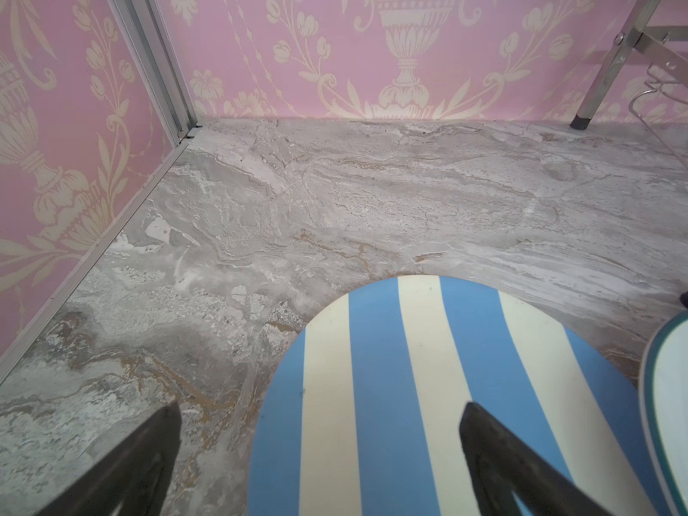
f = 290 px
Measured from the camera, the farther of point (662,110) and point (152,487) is point (662,110).
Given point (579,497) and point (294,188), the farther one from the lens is point (294,188).
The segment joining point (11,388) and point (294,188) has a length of 9.7 inches.
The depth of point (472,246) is 9.6 inches.
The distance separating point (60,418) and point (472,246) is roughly 11.7 inches.
